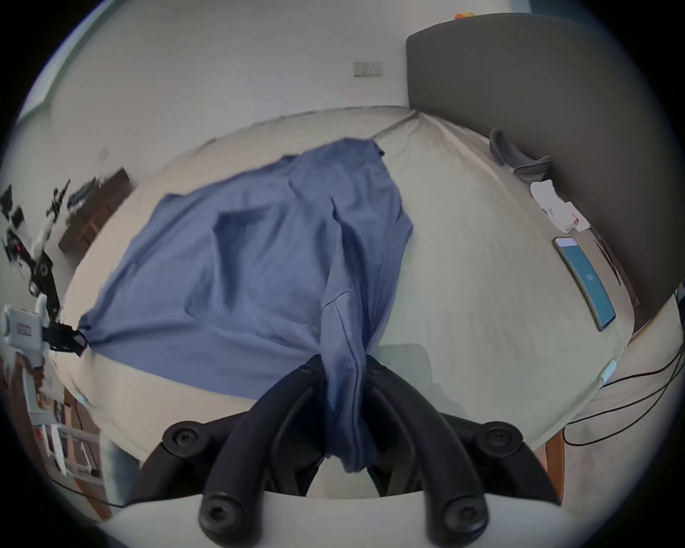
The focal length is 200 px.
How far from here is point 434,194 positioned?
0.930ft

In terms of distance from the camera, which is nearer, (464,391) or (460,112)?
(464,391)

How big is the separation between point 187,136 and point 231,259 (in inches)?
58.33

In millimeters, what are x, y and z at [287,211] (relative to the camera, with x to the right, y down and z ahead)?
(-77, -90, 273)

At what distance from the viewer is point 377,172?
322 mm

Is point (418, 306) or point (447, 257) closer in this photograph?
point (418, 306)

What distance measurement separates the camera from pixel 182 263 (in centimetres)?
24.7

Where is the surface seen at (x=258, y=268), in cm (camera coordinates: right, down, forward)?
(-9.5, -0.6, 21.8)

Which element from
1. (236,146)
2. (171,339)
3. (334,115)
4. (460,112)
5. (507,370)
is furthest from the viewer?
(334,115)

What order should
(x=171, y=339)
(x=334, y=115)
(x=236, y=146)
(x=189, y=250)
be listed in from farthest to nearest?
(x=334, y=115), (x=236, y=146), (x=189, y=250), (x=171, y=339)

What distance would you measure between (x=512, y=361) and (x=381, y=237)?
0.625ft

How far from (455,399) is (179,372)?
0.264 meters

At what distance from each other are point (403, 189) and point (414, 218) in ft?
0.255

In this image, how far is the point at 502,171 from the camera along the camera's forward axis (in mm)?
323

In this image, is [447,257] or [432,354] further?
[447,257]

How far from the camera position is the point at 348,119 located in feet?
2.322

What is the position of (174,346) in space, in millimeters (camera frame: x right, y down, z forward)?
(-188, 80, 167)

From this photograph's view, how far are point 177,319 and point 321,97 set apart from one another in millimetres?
1348

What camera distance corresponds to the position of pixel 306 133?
62.6 cm

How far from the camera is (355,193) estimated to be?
283 millimetres

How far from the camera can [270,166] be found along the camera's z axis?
386mm

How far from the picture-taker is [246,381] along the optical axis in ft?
0.477
